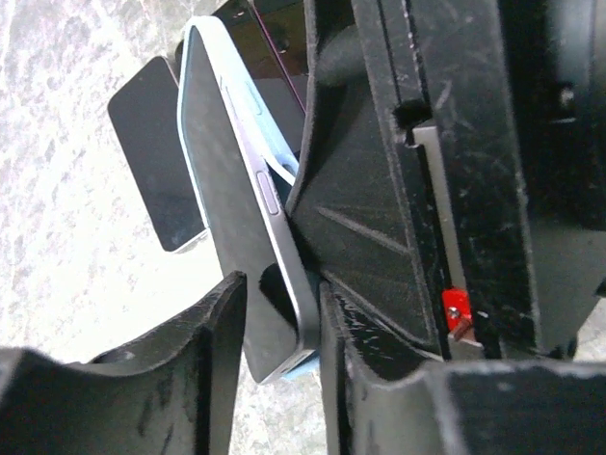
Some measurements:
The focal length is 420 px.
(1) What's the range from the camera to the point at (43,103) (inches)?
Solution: 15.4 inches
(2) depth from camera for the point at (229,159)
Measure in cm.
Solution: 15.7 centimeters
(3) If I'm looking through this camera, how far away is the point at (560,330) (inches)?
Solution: 2.4 inches
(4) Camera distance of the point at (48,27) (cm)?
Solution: 39.9 centimeters
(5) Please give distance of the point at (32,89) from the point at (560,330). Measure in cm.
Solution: 48.0 centimeters
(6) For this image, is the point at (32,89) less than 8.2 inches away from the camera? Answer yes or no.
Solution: No
